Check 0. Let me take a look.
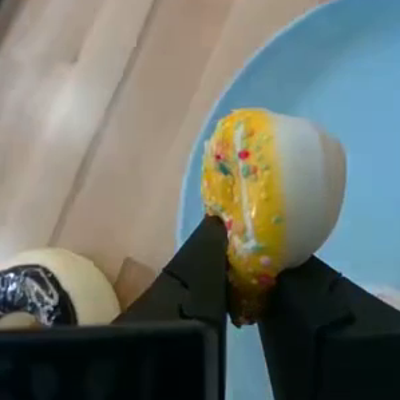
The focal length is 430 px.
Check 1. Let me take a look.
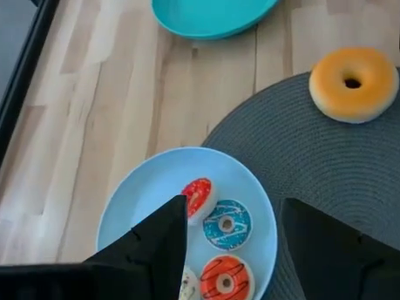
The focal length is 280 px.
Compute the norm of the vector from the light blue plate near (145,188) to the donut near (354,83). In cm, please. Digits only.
24.6
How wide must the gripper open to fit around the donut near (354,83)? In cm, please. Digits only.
8.1
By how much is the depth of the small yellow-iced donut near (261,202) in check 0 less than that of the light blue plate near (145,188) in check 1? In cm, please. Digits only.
23.6
